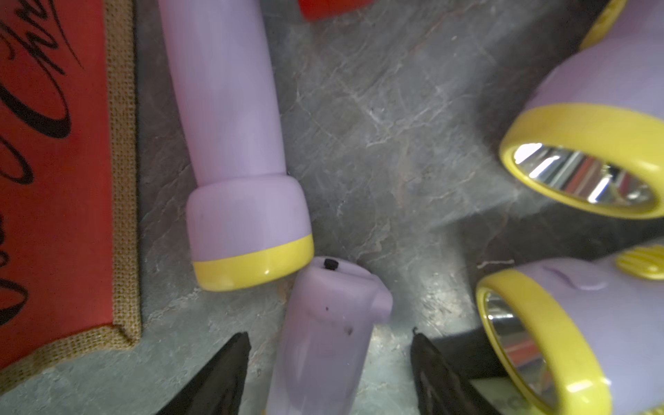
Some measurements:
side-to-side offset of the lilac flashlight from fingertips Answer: 0.2cm to the left
